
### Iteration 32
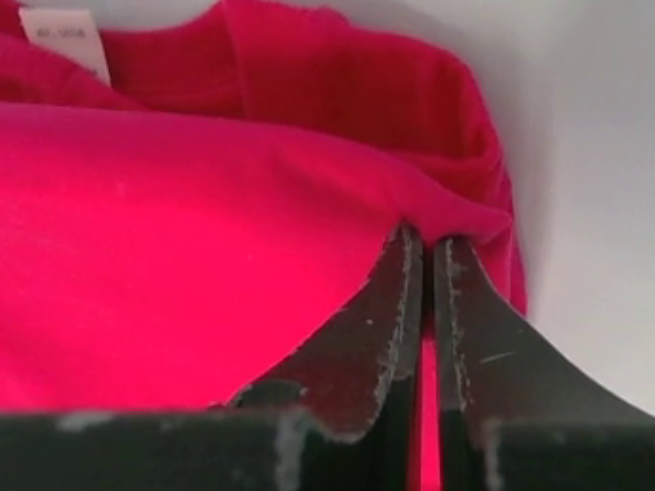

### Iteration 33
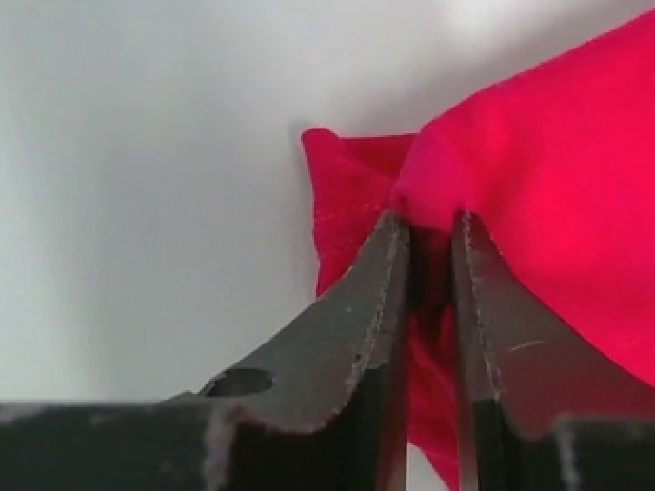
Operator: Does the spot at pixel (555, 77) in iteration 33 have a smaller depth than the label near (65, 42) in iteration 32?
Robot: Yes.
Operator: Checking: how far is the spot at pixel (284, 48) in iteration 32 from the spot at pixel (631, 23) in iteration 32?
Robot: About 8.2 cm.
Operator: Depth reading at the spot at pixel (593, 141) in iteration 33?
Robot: About 15.7 cm.
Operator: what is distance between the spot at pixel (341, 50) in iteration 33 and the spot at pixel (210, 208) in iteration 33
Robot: About 4.8 cm.
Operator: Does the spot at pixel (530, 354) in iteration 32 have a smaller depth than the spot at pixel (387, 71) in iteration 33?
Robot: Yes.
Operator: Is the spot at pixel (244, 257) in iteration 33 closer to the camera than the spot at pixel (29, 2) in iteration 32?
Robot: Yes.
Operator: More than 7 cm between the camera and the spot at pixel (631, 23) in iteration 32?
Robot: Yes.
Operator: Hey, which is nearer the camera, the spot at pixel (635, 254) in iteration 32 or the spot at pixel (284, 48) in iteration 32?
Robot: The spot at pixel (635, 254) in iteration 32.
